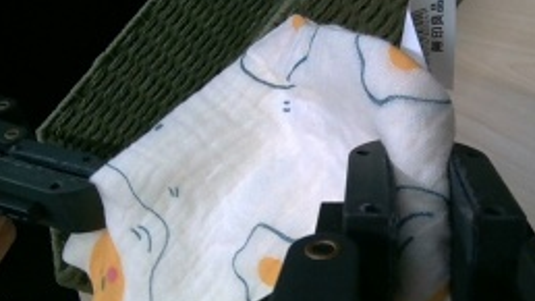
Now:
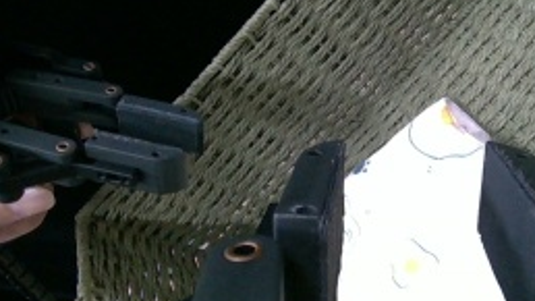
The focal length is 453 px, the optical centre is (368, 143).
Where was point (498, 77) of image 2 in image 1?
hidden
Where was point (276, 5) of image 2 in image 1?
[156, 0]
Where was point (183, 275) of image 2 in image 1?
hidden
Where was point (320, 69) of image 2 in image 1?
[187, 39]
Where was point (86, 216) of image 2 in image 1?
[43, 129]
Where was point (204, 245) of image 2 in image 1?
hidden
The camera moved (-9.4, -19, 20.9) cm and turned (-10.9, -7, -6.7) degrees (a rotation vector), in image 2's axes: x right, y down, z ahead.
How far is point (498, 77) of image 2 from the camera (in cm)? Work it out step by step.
In image 1: hidden, so can't triangulate
Depth by eye ~ 29.1 cm
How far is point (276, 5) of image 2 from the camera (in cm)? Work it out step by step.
In image 1: (156, 0)
Lens distortion: small
Corrected for the turn = (156, 0) rotated by (10.9, 7, 6.7) degrees = (229, -115)
Disparity in y = -115 - 5 = -120 px
Pixels from centre = -115 - 143 = -258 px
Depth = (focal length * move down - pixels from centre * move ahead) / disparity = (453 * (-19) - (-258) * 20.9) / (-120) = (-8607 - (-5392.2)) / (-120) = -3214.8 / (-120) = 26.8 cm
